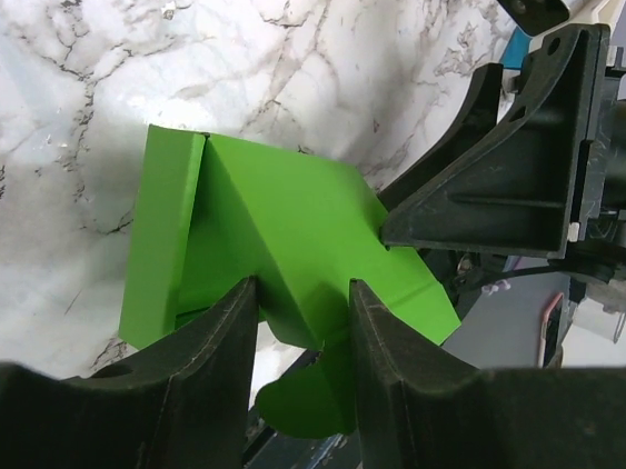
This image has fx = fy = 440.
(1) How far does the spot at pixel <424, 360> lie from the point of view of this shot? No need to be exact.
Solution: 8 centimetres.
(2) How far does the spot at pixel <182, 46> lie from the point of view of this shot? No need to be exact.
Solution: 19 centimetres.
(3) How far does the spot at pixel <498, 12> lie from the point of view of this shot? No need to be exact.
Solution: 38 centimetres.
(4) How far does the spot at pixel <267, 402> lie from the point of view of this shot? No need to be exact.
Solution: 13 centimetres.
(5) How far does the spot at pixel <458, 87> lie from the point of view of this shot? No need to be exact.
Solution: 36 centimetres.
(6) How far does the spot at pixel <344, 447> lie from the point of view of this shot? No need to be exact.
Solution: 36 centimetres.
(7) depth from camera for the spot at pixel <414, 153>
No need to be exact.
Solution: 34 centimetres.
